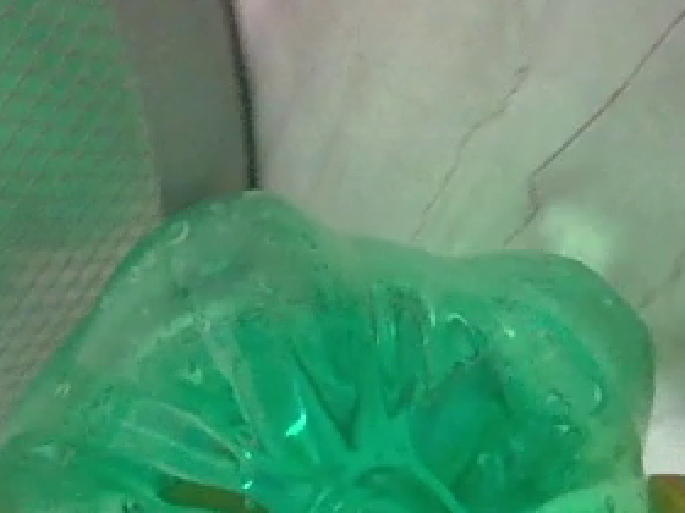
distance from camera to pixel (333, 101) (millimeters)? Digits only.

124

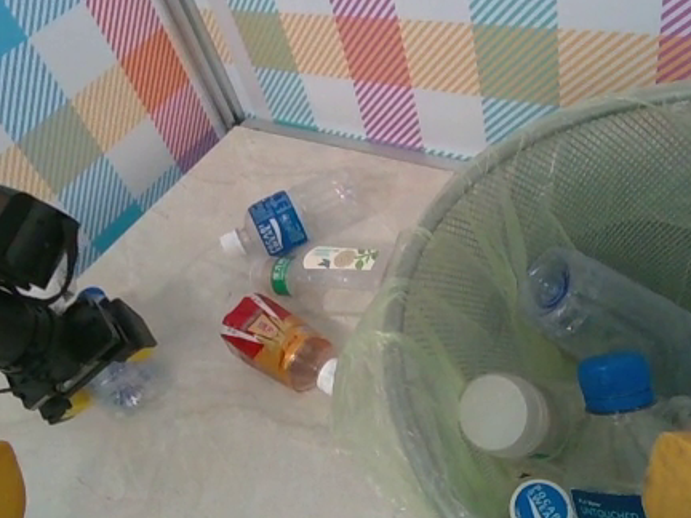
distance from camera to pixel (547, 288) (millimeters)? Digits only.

335

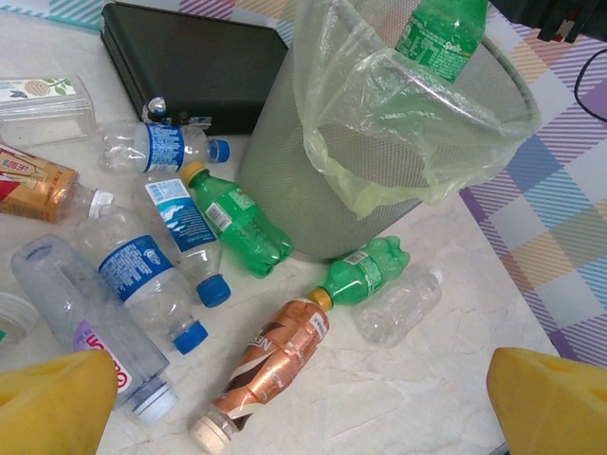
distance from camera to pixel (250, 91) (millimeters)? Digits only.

535

